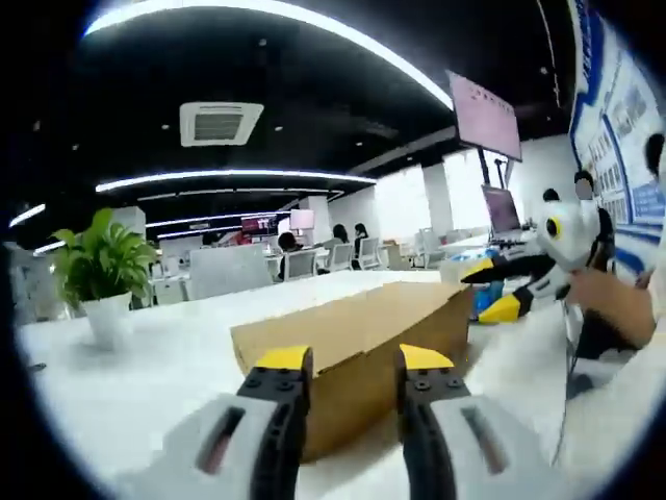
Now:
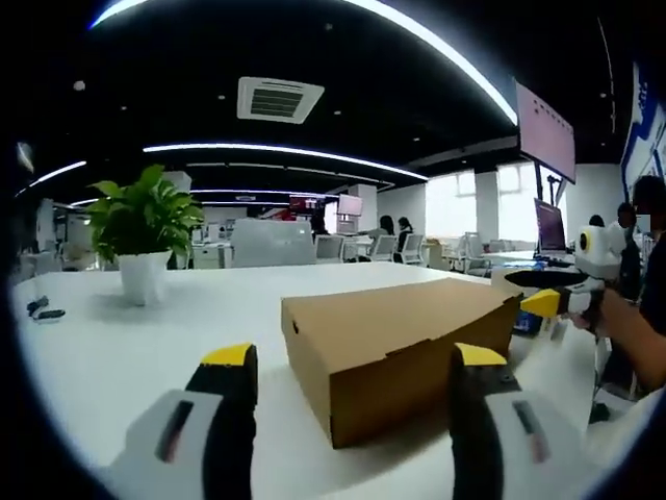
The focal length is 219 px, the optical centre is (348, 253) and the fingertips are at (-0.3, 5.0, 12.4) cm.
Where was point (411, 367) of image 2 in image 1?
[352, 378]
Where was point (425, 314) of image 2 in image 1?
[371, 321]
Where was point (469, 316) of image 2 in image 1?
[414, 318]
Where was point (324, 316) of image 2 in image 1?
[273, 339]
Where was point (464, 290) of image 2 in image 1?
[412, 291]
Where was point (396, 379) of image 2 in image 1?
[345, 391]
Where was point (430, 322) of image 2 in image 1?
[374, 329]
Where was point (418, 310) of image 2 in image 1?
[365, 319]
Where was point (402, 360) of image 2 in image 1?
[339, 374]
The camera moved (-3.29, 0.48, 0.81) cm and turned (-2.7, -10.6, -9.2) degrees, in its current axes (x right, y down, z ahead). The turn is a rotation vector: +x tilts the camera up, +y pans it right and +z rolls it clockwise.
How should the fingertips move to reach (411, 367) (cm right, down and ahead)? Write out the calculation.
In image 1: (352, 378)
Lens distortion: too large to triangulate
Depth by eye ≈ 14.0 cm
Right of the camera ≈ 4.6 cm
Down from the camera ≈ 8.3 cm
Offset = (right, down, depth) - fingertips = (4.6, 8.3, 14.0) - (-0.3, 5.0, 12.4) = (4.9, 3.3, 1.6) cm
Between the fingers? no
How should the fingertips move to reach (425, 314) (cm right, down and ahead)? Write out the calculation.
In image 1: (371, 321)
Lens distortion: too large to triangulate
Depth by eye ≈ 20.0 cm
Right of the camera ≈ 7.5 cm
Down from the camera ≈ 6.0 cm
Offset = (right, down, depth) - fingertips = (7.5, 6.0, 20.0) - (-0.3, 5.0, 12.4) = (7.8, 1.0, 7.6) cm
Between the fingers? no
